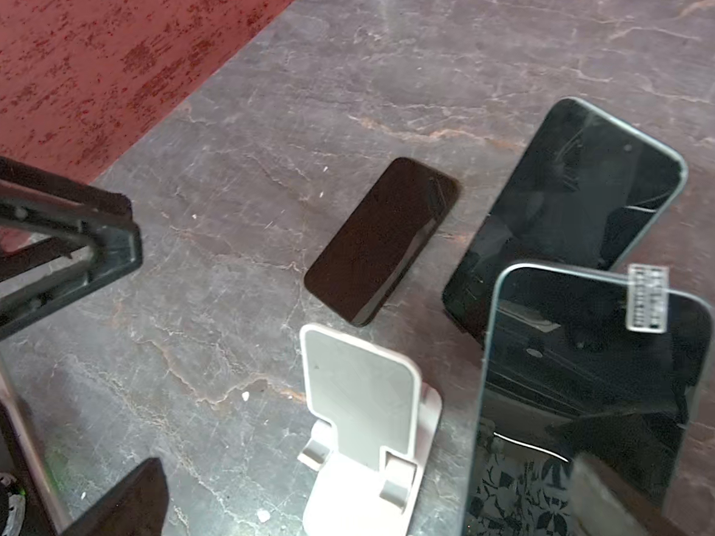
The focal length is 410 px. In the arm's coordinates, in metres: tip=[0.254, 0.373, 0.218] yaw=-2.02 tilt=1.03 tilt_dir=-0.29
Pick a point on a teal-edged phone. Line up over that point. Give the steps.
Teal-edged phone: at (588, 399)
Where the gripper would land: (440, 498)
Gap right in the image ≈ 0.071 m
Gap up in the image ≈ 0.028 m
Image right, in the arm's axes = (cos(yaw), sin(yaw)) = (cos(-2.02), sin(-2.02)) = (-0.434, -0.901)
Image up, in the arm's axes = (-sin(yaw), cos(yaw)) = (0.901, -0.434)
Move = gap right × image right + gap up × image up = 0.071 × (-0.434, -0.901) + 0.028 × (0.901, -0.434) = (-0.006, -0.076) m
New position = tip + move = (0.254, 0.373) + (-0.006, -0.076) = (0.248, 0.297) m
Distance to move = √((-0.006)² + (-0.076)²) = 0.076 m
Lined up to begin with (within 0.02 m)? 0.076 ≥ 0.02, so no
